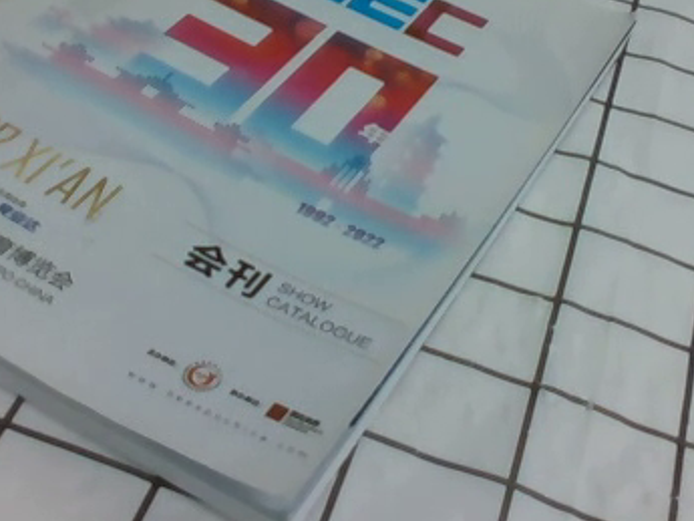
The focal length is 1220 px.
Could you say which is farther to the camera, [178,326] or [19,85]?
[19,85]

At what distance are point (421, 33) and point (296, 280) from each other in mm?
154

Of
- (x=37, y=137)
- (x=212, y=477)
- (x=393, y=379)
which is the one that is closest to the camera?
(x=212, y=477)

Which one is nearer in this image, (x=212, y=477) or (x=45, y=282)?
(x=212, y=477)

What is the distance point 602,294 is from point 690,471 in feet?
0.24

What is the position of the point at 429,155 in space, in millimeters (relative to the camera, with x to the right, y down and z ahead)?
(31, -39, 453)

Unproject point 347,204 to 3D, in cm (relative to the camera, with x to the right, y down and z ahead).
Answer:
(0.0, -2.0, 42.7)

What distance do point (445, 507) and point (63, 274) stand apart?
0.454 feet

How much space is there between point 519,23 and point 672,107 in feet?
0.24

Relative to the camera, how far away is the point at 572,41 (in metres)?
0.52

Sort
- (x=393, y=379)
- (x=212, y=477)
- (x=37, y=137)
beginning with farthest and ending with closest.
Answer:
(x=37, y=137)
(x=393, y=379)
(x=212, y=477)

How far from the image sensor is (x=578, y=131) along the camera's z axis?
1.614 ft

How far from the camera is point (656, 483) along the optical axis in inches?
15.11

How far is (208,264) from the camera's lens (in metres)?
0.40

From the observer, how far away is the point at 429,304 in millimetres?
402

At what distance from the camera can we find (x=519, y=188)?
45.2 centimetres

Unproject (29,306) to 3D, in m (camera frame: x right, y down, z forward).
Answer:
(-0.097, 0.014, 0.375)

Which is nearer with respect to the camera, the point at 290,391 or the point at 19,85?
the point at 290,391

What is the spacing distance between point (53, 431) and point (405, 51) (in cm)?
22.0

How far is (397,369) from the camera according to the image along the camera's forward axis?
38.2cm

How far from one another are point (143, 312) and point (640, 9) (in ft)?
0.97

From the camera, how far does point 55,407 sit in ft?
1.18

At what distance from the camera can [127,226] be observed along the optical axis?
0.40 metres
